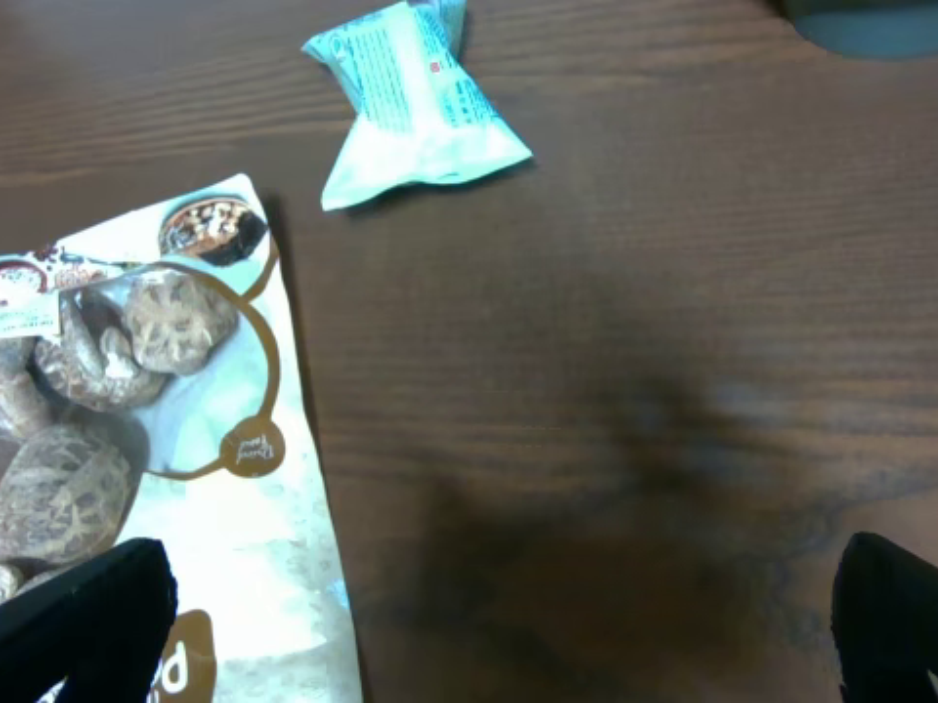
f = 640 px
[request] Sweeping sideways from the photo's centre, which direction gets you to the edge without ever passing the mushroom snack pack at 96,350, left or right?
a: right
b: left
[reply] a: right
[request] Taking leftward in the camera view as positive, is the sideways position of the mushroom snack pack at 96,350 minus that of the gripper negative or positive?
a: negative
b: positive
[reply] b: positive
